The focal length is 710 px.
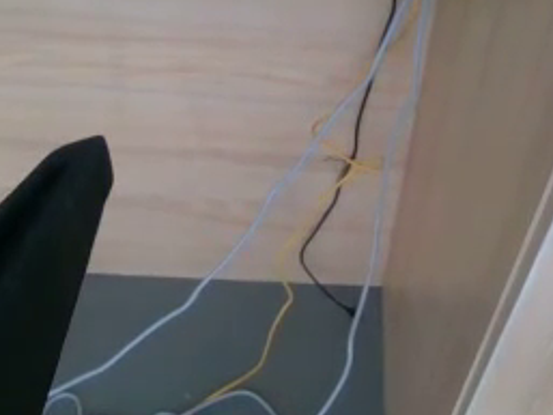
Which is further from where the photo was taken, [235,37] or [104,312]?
[104,312]

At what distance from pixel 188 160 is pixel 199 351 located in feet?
1.067

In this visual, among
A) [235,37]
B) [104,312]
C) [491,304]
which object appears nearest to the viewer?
[491,304]

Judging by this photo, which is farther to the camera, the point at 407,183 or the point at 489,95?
the point at 407,183

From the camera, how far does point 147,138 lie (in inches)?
41.52

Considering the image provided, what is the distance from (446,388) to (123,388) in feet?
2.104

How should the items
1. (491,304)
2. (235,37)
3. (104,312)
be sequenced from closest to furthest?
(491,304)
(235,37)
(104,312)

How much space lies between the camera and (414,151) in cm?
92.9

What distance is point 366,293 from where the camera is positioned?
1.231m

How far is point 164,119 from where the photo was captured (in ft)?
3.356

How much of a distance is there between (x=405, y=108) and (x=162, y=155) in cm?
36.4

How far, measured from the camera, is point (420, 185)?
2.861 ft

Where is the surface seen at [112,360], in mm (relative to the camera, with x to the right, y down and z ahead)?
(-256, 248, 1190)

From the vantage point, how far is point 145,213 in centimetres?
117.1

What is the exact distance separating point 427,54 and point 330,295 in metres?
0.524

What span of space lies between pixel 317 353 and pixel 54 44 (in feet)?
2.015

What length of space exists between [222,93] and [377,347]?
49.4cm

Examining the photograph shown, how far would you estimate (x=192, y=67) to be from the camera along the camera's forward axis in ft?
3.130

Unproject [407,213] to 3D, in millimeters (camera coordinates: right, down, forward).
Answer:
(182, 12, 965)

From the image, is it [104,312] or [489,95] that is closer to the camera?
[489,95]

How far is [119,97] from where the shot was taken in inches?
39.45

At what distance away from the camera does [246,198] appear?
3.681 ft

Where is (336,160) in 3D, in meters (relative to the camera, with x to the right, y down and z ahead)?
(0.092, -0.066, 1.042)
